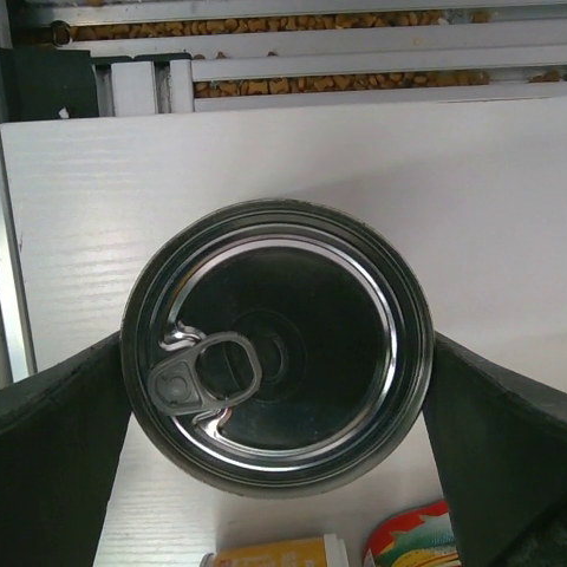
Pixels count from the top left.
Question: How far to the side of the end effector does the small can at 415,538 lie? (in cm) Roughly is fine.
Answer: Right: 7 cm.

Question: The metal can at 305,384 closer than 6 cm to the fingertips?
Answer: Yes.

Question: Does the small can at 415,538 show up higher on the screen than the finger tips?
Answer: No.

